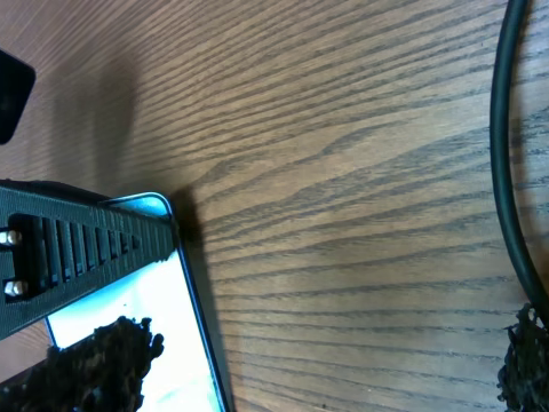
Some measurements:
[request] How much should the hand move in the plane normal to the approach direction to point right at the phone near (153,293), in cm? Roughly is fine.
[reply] Left by 11 centimetres and down by 7 centimetres.
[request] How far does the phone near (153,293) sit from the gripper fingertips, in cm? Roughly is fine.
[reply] 16 centimetres.
